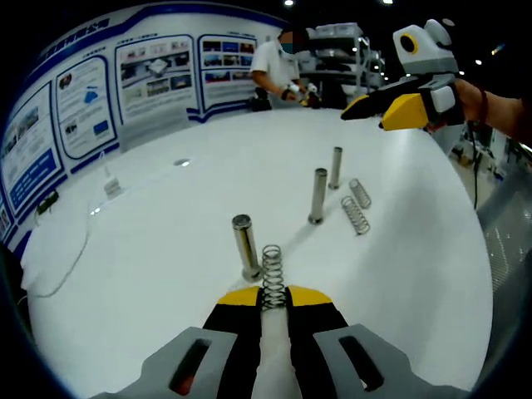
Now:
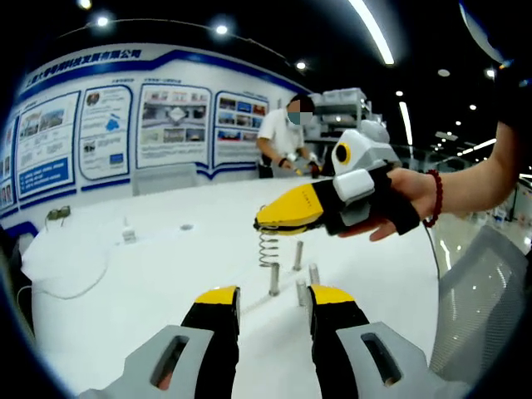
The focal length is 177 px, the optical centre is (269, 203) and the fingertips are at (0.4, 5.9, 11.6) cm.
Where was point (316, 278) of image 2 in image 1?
[361, 196]
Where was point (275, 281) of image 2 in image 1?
[318, 199]
